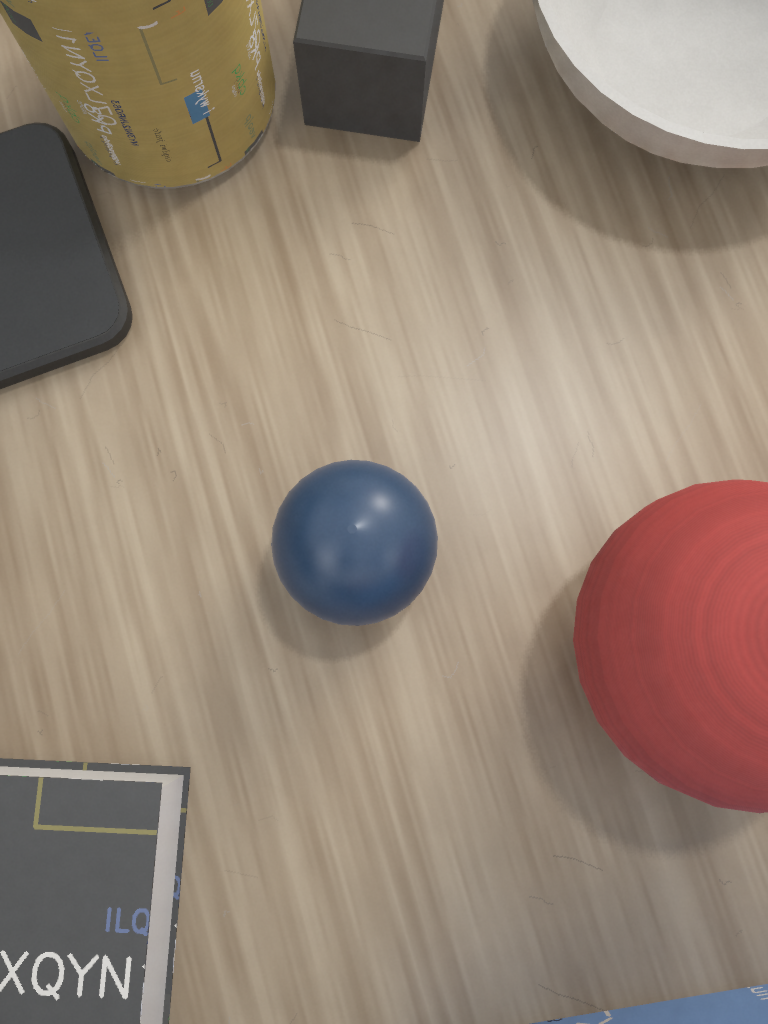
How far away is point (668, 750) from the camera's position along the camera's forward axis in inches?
6.84

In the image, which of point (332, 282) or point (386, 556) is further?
point (332, 282)

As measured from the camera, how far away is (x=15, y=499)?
0.237m

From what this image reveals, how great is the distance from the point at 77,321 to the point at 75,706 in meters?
0.109

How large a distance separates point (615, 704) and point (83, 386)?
172mm

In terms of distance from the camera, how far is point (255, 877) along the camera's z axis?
0.717 ft

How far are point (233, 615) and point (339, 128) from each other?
0.153 m

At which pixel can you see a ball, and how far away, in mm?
[354,542], 192 mm

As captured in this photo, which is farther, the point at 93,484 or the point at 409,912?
the point at 93,484

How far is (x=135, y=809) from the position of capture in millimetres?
192

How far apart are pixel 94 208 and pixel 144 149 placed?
29mm

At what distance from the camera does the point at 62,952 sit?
187 mm

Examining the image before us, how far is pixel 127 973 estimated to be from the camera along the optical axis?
7.32 inches

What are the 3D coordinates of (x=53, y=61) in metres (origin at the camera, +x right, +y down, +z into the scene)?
(-0.081, -0.111, 0.202)

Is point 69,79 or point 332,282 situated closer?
point 69,79

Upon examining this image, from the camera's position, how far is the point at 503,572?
234 mm

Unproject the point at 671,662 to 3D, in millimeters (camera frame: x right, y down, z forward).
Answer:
(59, 31, 168)

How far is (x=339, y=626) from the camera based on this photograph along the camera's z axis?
0.757 ft
